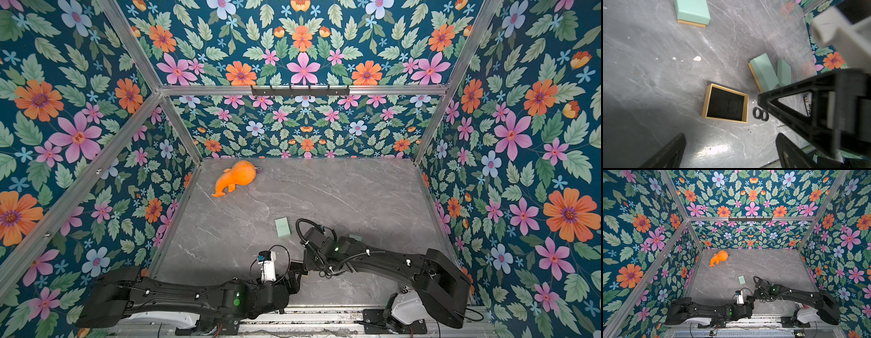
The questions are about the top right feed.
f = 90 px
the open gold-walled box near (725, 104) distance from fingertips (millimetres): 71
